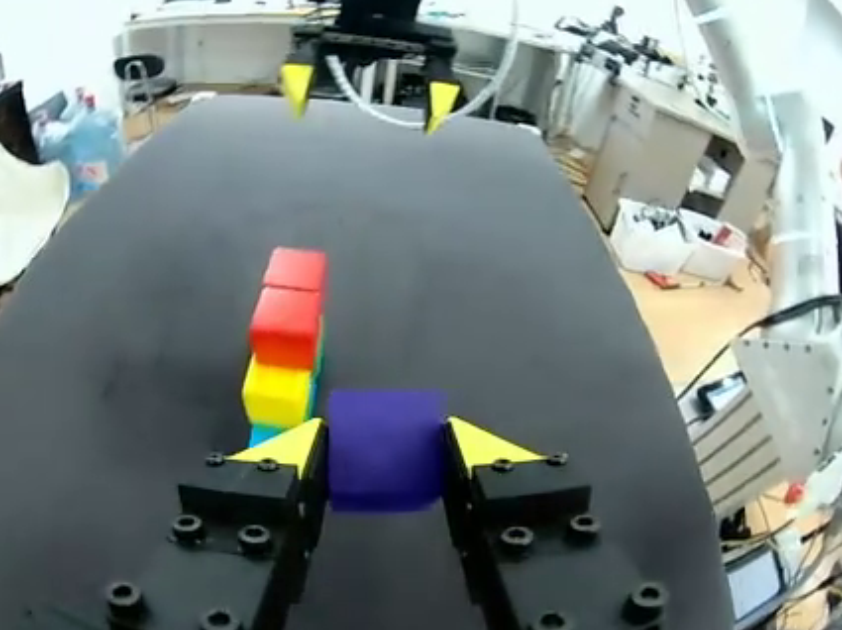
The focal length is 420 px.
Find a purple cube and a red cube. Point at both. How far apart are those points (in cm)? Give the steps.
Purple cube: pixel (385, 430), depth ≈ 10.4 cm
Red cube: pixel (282, 325), depth ≈ 19.3 cm
Offset in the image plane ≈ 5.1 cm
Depth offset = 19.3 − 10.4 = 8.9 cm
Total distance = √(offset in the image plane² + depth offset²) = √(5.1² + 8.9²) = 10.3 cm
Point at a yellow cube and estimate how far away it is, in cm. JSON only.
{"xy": [274, 391], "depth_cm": 19.8}
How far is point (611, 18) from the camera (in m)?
1.771
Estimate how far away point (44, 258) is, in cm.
36.0
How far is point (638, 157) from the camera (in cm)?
167.0
